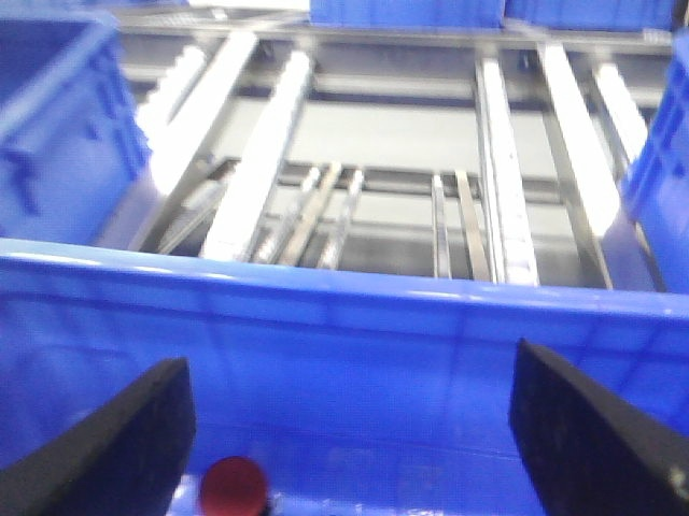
To reach the blue crate at (72,144), the hand has to go left.
To reach the red button, the hand has to go left.
In the gripper frame, the vertical correction needed to align with the red button is 150 mm down.
The approach-axis offset between the TCP and the red button is 125 mm.
